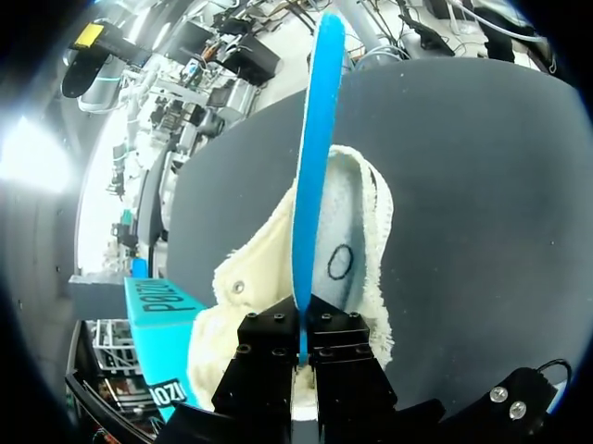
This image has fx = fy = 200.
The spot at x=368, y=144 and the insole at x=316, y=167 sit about 14 cm from each other.
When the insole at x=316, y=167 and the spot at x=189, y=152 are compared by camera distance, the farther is the spot at x=189, y=152.
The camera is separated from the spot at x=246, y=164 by 29 cm.
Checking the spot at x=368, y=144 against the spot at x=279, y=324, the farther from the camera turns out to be the spot at x=368, y=144.
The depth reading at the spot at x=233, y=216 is 29 cm.
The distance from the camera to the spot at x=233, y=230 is 29 cm.
